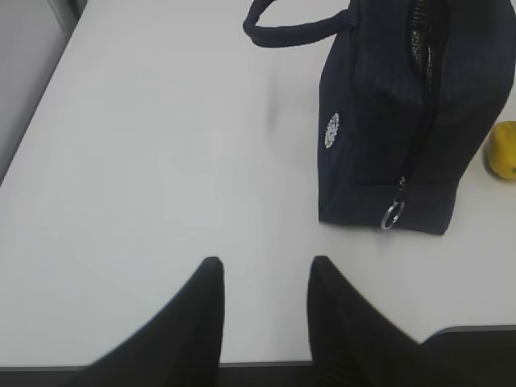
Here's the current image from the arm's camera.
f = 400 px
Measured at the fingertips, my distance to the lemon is 40 cm.
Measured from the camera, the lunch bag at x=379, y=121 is 30 cm away.
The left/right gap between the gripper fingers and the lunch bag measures 9 cm to the right.
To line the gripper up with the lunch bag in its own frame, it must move 1 cm up.
